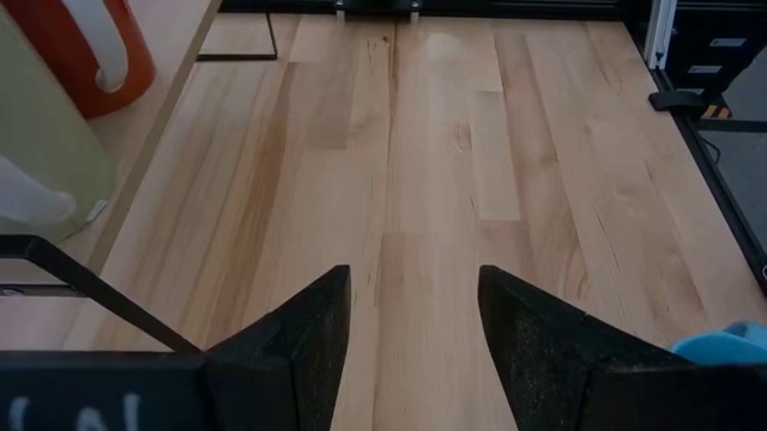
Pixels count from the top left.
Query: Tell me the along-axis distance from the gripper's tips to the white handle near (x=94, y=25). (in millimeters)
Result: About 104 mm.
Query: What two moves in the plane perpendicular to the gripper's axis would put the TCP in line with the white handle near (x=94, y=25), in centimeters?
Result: Move the gripper 14.8 cm to the left and 7.9 cm up.
